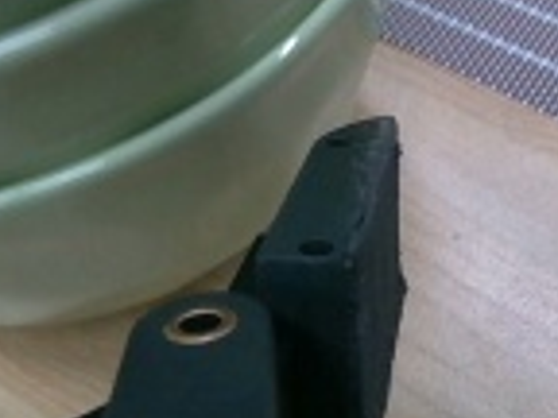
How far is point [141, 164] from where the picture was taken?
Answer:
around 103 millimeters
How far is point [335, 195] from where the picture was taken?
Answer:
around 87 millimeters
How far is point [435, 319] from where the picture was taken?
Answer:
around 153 millimeters
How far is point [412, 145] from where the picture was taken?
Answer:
around 174 millimeters
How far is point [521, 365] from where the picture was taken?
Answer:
around 145 millimeters
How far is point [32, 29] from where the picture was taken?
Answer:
around 84 millimeters
